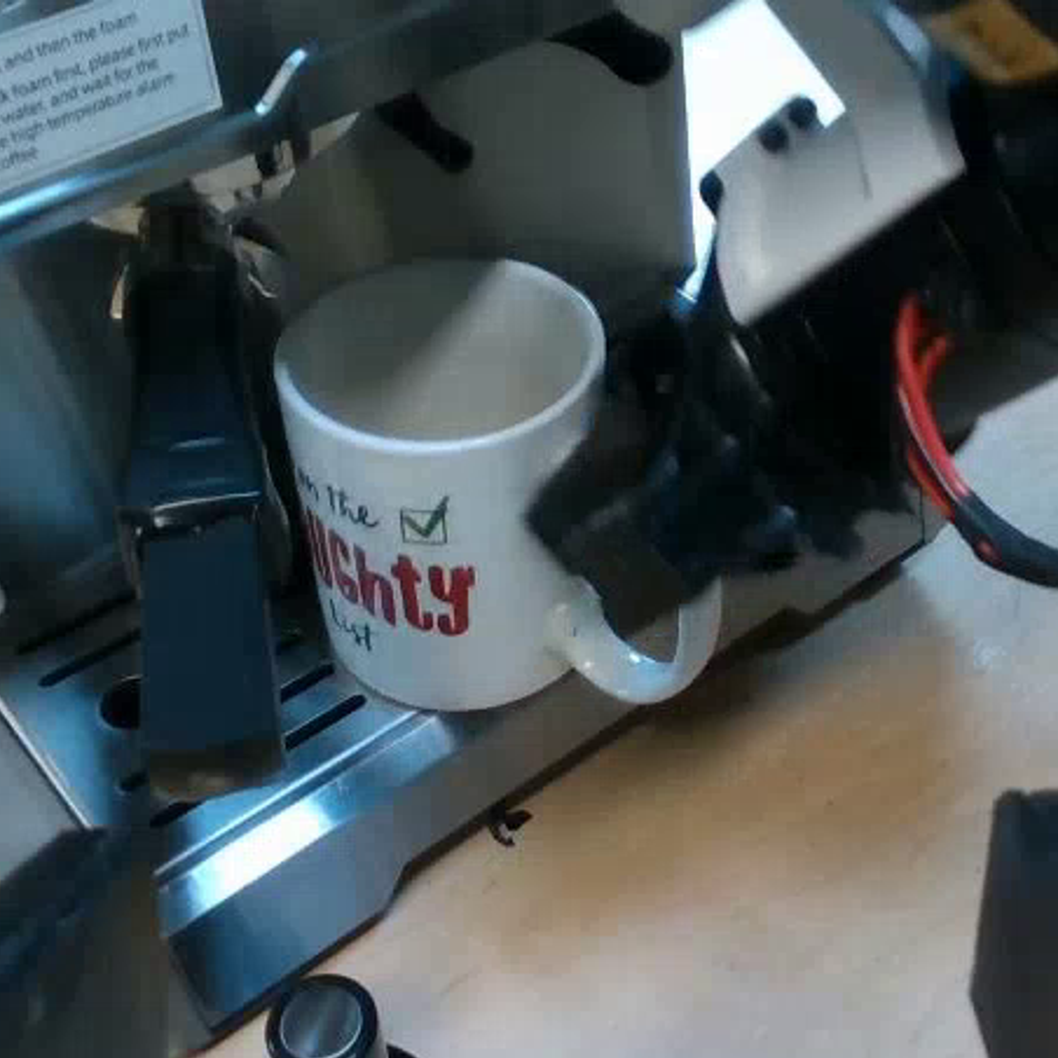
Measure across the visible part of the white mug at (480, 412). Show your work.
Physical span: about 11.7 cm
Opposite edges: (448, 260), (540, 688)
Apparent span = sqrt((540 - 448)^2 + (688 - 260)^2) = 438 px
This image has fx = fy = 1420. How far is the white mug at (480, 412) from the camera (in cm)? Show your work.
Depth = focal length * physical span / apparent span = 1420 * 11.7 / 438 = 37.9 cm
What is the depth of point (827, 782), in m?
0.434
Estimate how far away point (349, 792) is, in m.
0.372
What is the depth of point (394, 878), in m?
0.389
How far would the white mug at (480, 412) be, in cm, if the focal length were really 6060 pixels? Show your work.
Depth = focal length * physical span / apparent span = 6060 * 11.7 / 438 = 161.9 cm
